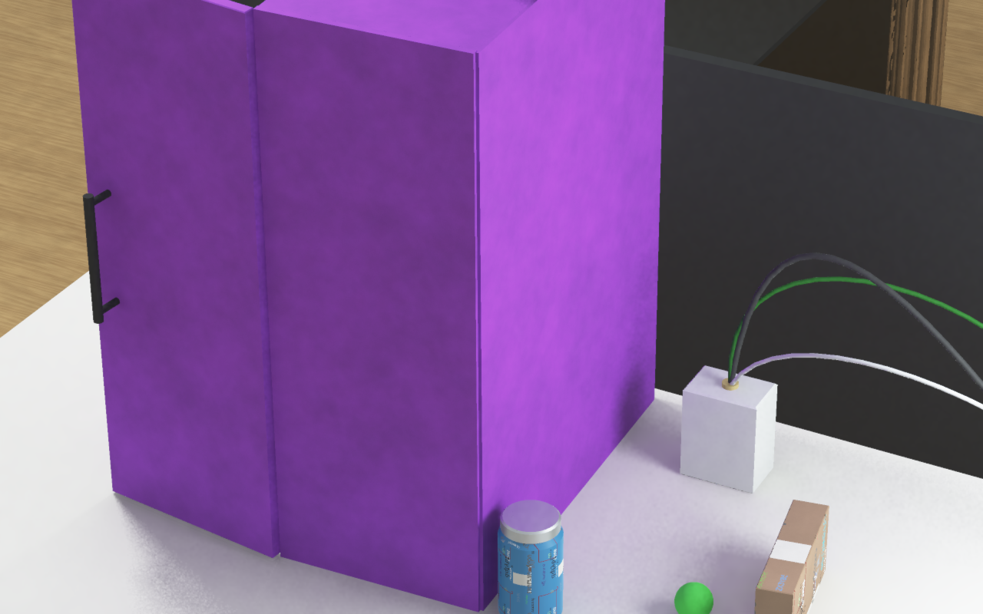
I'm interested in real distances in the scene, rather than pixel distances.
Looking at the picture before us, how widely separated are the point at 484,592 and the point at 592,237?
0.39 m

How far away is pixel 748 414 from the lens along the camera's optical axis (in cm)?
321.3

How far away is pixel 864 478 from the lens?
3286 mm

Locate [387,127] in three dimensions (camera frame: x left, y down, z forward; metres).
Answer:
(0.098, -0.169, 2.840)

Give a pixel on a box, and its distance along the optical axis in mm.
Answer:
(795,562), 3009 mm

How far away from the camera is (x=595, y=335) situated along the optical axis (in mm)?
3205

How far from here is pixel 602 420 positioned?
328.3 centimetres

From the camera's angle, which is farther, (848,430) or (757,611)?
(848,430)

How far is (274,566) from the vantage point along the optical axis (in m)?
3.15

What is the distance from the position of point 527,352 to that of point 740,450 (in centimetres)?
32.7

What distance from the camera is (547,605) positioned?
303.8 cm

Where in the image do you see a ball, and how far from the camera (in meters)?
(693,599), 3.039 meters

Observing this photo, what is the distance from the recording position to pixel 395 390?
2.99 meters

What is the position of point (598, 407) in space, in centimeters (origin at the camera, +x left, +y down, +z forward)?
(-11.6, 10.9, 326.3)

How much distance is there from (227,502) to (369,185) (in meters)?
0.46

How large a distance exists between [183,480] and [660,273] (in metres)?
0.77

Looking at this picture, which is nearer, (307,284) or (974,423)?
(307,284)

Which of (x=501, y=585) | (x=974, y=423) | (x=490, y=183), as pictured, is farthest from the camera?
(x=974, y=423)

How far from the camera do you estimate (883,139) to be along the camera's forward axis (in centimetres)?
345.2
